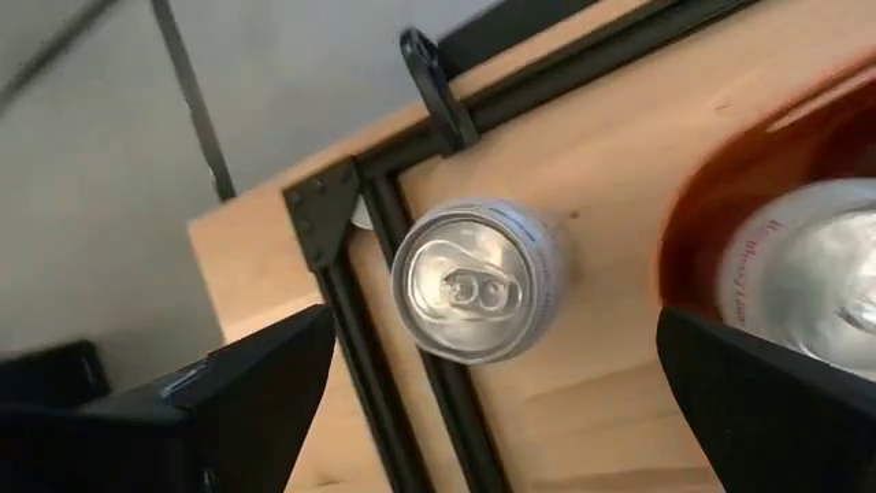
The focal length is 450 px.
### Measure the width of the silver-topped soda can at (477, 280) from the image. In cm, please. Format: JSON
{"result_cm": 5.4}

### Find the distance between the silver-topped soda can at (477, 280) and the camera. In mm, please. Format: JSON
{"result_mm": 144}

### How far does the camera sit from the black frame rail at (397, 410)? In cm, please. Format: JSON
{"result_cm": 30.4}

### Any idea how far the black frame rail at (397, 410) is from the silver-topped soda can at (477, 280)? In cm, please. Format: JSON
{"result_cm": 19.3}

